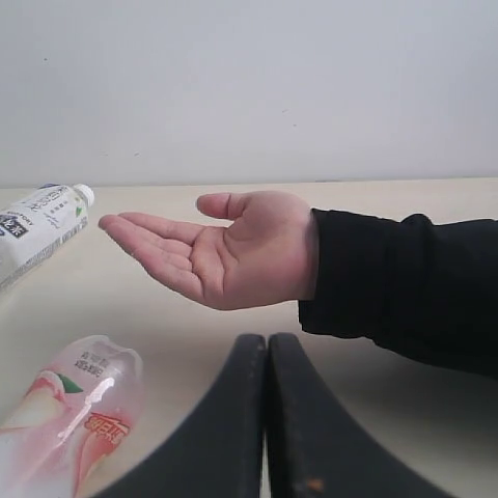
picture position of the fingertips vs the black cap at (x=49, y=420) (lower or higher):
Higher.
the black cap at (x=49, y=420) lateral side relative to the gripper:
Left.
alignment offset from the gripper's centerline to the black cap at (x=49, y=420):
108 millimetres to the left, 111 millimetres down.
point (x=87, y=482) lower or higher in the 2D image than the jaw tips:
Lower.
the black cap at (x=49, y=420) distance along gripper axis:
113 millimetres.
